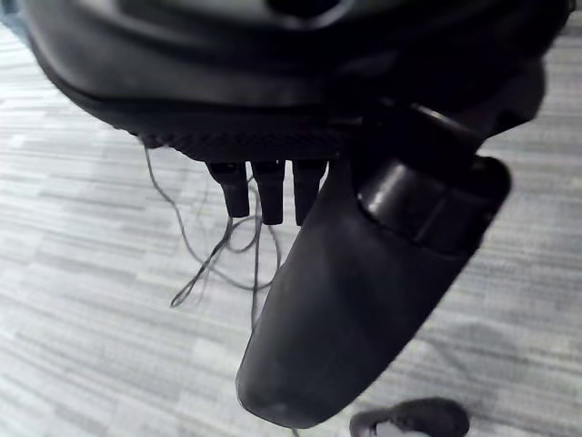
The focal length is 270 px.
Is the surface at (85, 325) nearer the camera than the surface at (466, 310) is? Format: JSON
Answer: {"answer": false}
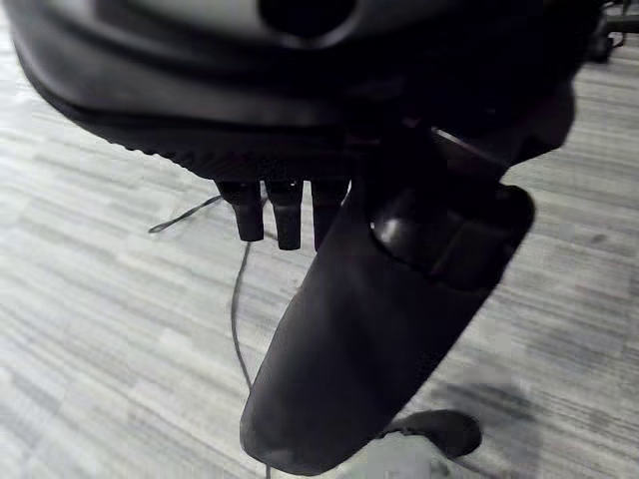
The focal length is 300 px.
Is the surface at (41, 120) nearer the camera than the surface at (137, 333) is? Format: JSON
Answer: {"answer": false}
